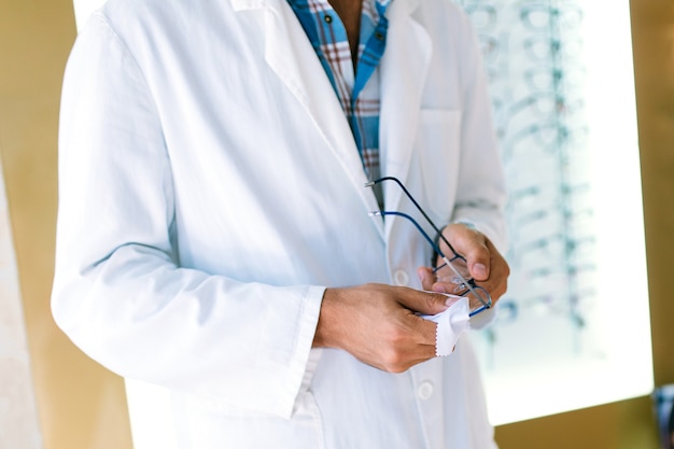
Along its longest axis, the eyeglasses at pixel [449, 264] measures 7.0 in.
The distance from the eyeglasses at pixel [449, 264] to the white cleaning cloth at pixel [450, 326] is 4.9 in.
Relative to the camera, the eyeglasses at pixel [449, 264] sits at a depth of 42.3 in.
